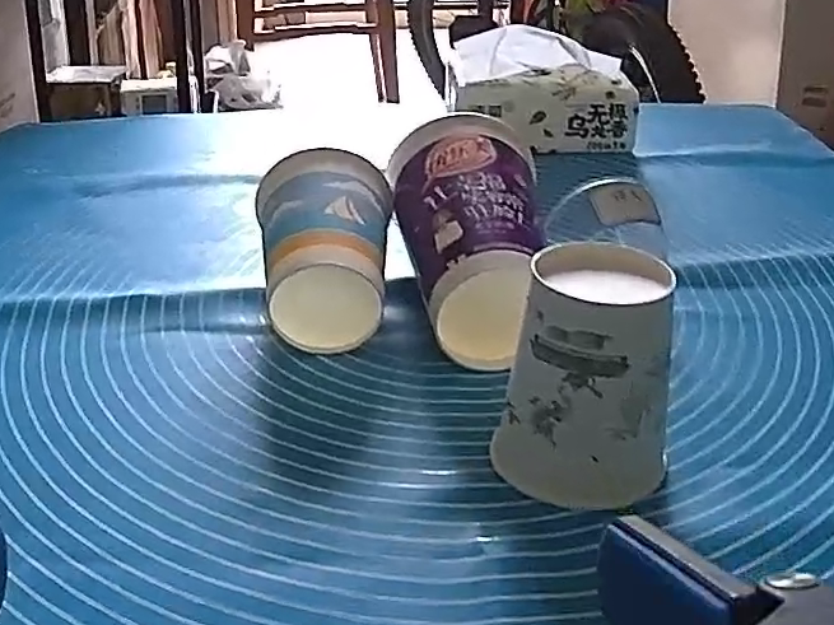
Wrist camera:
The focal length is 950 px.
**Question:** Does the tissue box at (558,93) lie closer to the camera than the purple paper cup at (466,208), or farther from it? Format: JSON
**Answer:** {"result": "farther"}

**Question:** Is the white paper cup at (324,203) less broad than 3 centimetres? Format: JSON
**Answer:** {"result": false}

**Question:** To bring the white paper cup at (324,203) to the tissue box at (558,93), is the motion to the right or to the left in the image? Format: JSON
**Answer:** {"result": "right"}

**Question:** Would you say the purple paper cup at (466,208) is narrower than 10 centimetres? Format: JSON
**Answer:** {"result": true}

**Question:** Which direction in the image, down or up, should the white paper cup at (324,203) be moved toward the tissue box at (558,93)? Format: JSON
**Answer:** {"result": "up"}

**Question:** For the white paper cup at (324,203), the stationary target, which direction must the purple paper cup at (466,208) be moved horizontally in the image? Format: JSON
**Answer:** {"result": "left"}

